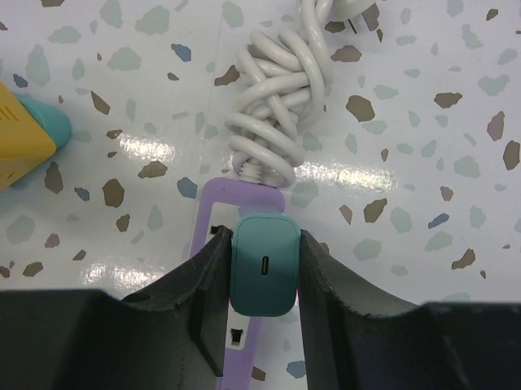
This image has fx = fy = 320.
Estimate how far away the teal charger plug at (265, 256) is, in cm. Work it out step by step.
Physical size ≈ 4.1 cm
Endpoints: (261, 315), (268, 214)
Apparent size = √((268 − 261)² + (315 − 214)²) = 101 px
Depth = focal length × physical size / apparent size = 320 × 4.1 / 101 = 13.0 cm
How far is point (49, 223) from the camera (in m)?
0.211
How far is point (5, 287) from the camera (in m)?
0.211
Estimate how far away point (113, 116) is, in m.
0.212
